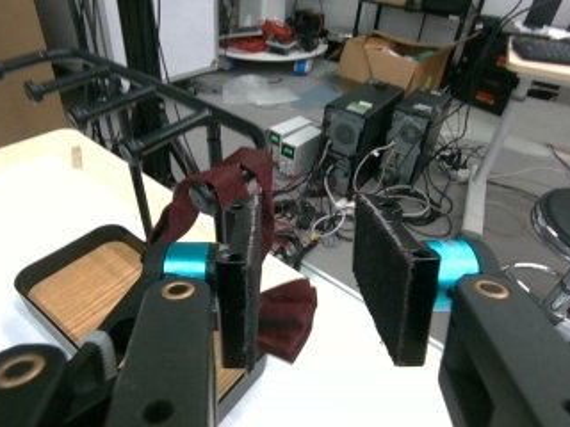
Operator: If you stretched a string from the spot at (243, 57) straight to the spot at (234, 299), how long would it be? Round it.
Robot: ~284 centimeters
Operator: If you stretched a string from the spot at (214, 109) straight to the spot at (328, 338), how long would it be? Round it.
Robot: ~21 centimeters
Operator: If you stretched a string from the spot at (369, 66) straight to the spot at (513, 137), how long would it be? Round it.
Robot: ~90 centimeters
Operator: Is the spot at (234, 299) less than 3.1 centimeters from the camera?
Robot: No
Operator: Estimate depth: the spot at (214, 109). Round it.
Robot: ~19 centimeters
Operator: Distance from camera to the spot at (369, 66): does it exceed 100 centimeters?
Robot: Yes
